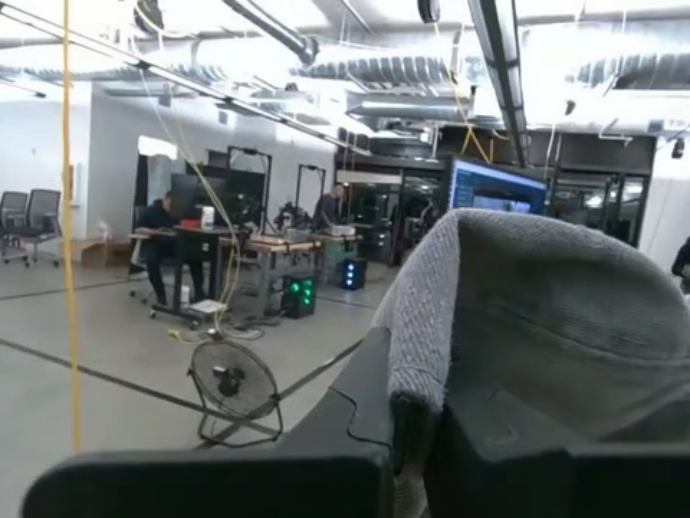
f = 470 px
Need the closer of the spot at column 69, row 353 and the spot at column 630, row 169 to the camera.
spot at column 69, row 353
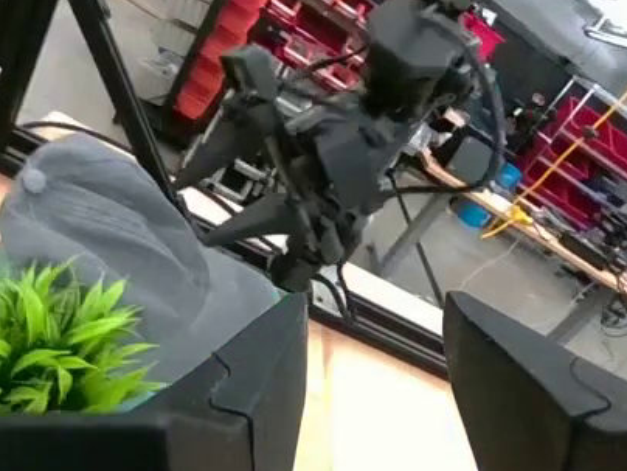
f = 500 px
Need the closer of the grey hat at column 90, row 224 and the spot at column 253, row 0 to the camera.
grey hat at column 90, row 224
